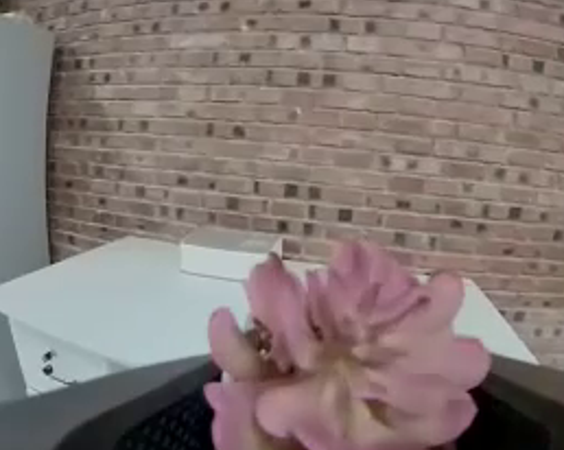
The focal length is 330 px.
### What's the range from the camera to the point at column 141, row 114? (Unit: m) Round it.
1.12 m

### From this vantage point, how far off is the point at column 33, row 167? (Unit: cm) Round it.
115 cm

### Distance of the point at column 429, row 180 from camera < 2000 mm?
yes

